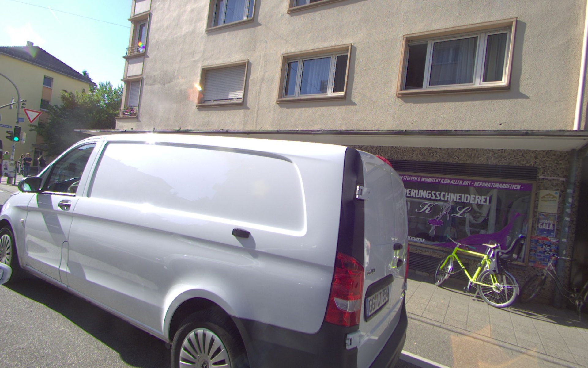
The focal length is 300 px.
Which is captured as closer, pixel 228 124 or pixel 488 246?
pixel 488 246

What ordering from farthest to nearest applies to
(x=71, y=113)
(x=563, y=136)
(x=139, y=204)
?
1. (x=71, y=113)
2. (x=563, y=136)
3. (x=139, y=204)

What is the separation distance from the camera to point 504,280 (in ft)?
18.1

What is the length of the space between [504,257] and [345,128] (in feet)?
15.3

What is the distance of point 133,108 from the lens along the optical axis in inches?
530

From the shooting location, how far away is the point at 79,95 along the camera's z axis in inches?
1307

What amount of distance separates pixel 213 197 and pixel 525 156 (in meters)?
6.68

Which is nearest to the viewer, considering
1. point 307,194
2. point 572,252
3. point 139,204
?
point 307,194

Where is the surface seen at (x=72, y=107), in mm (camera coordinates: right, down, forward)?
(-24934, -9122, 33749)

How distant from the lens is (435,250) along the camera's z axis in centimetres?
674

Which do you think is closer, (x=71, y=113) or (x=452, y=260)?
(x=452, y=260)

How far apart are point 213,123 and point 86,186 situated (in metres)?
8.29

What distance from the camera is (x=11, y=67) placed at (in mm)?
34091

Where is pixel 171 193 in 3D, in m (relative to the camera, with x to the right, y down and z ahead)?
(-0.97, 0.01, 2.37)

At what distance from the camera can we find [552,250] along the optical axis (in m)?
5.85

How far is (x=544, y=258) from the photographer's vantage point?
593 cm

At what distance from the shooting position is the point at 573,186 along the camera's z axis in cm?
568

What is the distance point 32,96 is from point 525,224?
4798 centimetres

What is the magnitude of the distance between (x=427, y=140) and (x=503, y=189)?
1807mm

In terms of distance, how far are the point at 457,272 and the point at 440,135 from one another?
3140 millimetres

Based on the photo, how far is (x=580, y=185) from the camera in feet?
18.8

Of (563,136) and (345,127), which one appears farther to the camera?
(345,127)

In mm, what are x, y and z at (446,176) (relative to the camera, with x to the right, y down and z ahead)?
(3374, -337, 6745)
